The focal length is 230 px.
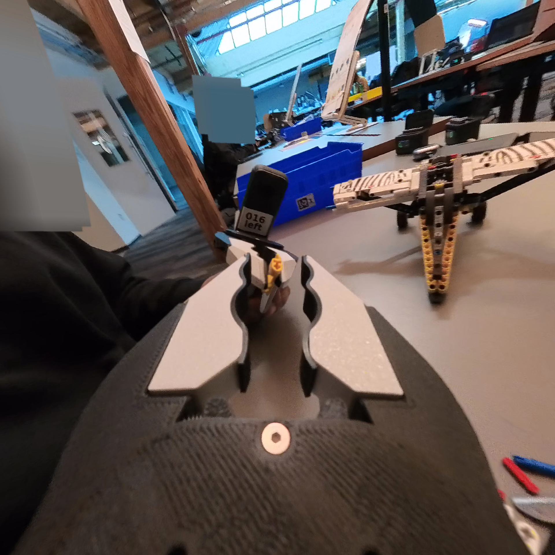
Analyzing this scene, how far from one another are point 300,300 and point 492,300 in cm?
19.2

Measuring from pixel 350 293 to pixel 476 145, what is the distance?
1.896ft

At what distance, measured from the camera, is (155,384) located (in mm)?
64

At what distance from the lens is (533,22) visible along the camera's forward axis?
1948mm

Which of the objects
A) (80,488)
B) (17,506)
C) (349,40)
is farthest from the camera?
(349,40)

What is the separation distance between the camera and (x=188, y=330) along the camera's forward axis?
0.266 feet

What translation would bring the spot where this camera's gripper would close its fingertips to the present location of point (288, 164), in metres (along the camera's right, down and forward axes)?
(0.031, -0.307, 0.506)

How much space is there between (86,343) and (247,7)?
22.237 feet

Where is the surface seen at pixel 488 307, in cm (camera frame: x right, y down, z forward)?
(19.3, 2.7, 21.3)

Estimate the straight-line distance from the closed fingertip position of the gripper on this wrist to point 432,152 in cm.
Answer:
62.8

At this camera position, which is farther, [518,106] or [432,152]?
[518,106]

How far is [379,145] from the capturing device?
0.757m

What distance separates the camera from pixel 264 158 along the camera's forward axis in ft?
4.716

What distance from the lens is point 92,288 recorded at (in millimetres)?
284

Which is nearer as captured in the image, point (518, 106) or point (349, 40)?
point (349, 40)

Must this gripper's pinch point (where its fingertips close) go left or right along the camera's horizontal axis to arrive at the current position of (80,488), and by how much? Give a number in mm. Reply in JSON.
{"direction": "left", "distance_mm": 39}

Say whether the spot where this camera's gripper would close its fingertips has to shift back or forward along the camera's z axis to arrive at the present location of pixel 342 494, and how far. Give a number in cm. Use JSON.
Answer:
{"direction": "back", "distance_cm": 11.0}

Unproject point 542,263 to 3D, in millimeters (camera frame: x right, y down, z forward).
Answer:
(263, -14, 231)

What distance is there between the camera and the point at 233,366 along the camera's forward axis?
0.069m

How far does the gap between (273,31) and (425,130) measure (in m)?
6.577

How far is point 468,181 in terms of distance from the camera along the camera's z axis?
9.67 inches

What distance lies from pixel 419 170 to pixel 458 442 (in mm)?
312

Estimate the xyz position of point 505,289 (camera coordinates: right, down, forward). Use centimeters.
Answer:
(21.7, 1.1, 22.2)

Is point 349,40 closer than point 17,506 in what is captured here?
No

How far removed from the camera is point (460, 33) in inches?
169.30

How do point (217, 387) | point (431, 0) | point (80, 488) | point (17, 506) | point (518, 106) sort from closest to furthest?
1. point (80, 488)
2. point (217, 387)
3. point (17, 506)
4. point (431, 0)
5. point (518, 106)

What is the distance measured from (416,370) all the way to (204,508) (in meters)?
0.062
